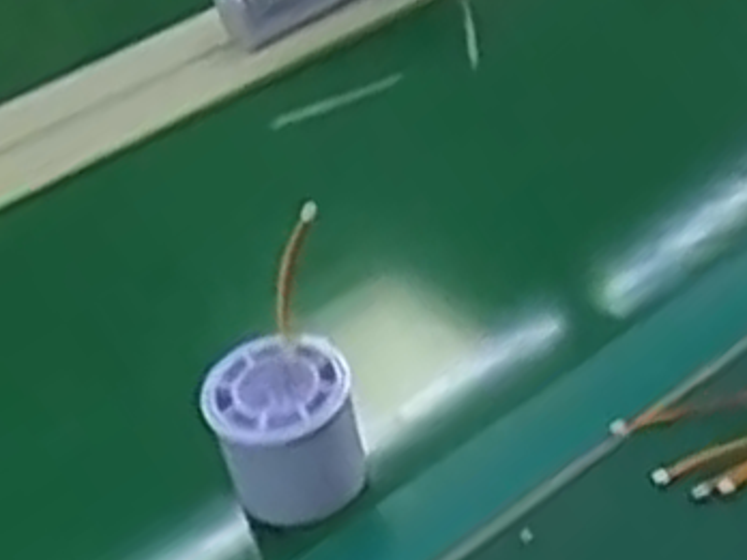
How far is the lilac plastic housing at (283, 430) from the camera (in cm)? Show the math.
Edges: (275, 333), (275, 528)
Actual size ≈ 7.6 cm
Size in the image = 528 - 333 = 195 px
Focal length ≈ 1490 px
Depth = focal length * actual size / size in the image = 1490 * 7.6 / 195 = 58.1 cm
